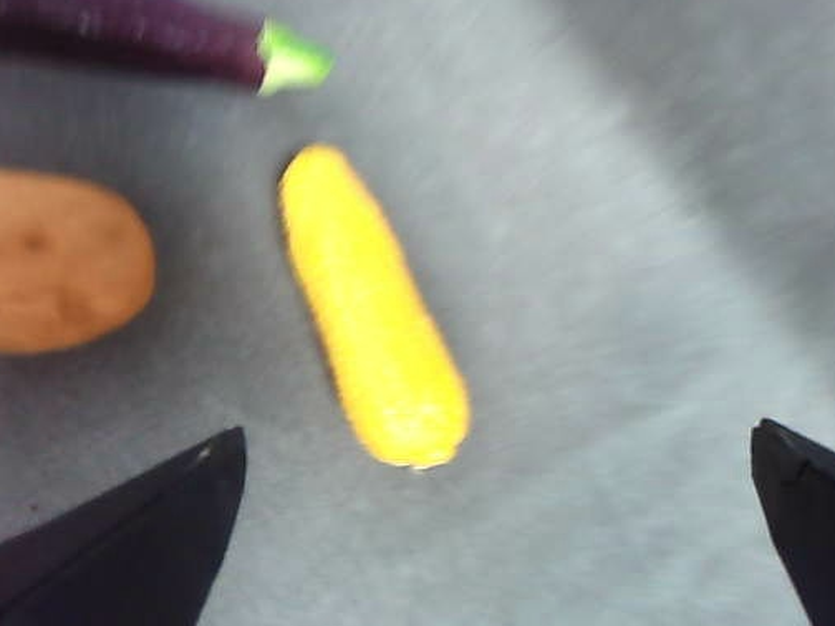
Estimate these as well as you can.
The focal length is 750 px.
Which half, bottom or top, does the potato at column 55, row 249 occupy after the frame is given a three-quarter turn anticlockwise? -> top
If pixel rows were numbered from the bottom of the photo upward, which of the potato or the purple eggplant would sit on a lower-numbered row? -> the potato
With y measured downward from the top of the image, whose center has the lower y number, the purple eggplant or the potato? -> the purple eggplant
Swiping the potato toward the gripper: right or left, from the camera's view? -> right
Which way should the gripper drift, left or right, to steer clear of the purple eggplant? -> right
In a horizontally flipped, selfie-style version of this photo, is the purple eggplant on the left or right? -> right
